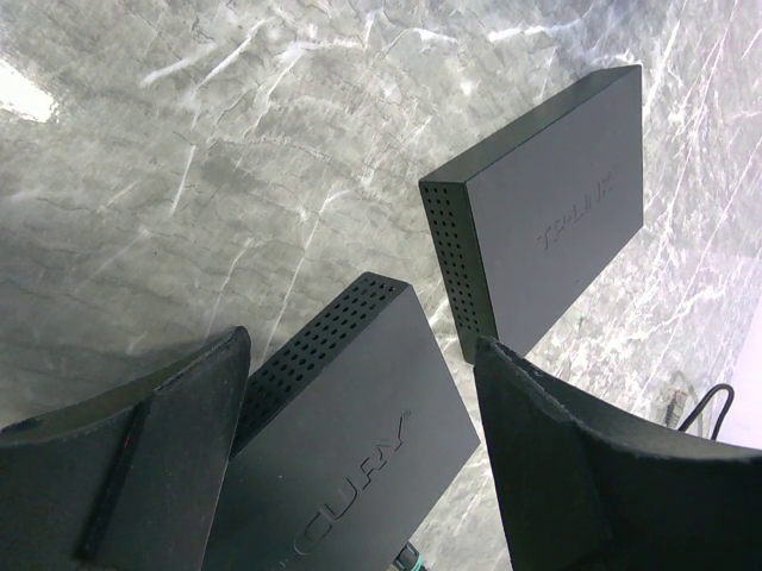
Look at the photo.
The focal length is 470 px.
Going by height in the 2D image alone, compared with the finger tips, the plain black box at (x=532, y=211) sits higher.
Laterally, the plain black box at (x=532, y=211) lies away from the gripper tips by 7 centimeters to the right.
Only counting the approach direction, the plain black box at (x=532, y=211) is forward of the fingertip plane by 8 centimeters.
